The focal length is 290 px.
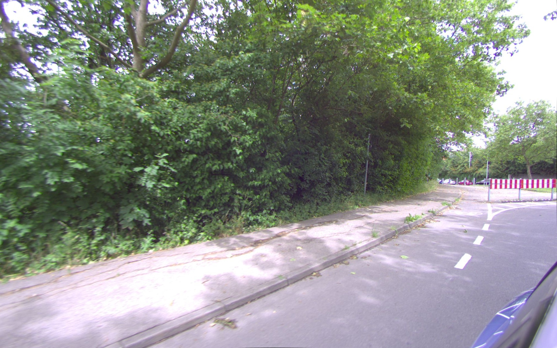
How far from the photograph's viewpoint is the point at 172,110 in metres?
5.55

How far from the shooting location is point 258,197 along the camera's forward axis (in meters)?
6.88

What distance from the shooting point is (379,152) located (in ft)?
42.4

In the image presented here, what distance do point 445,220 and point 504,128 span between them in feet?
153

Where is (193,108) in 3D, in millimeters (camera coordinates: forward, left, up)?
(5944, 1666, 1239)

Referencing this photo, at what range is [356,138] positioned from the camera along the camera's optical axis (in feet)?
41.6

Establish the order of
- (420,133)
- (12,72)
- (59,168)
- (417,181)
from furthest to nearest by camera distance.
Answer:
1. (417,181)
2. (420,133)
3. (12,72)
4. (59,168)

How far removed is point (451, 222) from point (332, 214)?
3.32m

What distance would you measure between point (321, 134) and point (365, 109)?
136 inches

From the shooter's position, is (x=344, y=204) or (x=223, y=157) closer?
(x=223, y=157)

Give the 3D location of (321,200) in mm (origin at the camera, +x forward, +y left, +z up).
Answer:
(9868, -1608, -981)

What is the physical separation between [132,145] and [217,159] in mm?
1950

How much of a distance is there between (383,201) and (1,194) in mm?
11349

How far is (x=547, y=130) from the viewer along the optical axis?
39.1 m

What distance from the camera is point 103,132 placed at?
471 cm

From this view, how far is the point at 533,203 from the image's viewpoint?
13.9 meters

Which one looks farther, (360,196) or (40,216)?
(360,196)

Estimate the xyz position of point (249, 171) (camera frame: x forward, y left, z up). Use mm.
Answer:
(7040, 612, -29)

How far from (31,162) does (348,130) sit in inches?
440

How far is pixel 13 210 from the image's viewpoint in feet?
14.4

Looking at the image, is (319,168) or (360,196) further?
(360,196)

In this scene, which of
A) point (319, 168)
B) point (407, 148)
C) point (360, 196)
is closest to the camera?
point (319, 168)

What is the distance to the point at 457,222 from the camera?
8237 millimetres
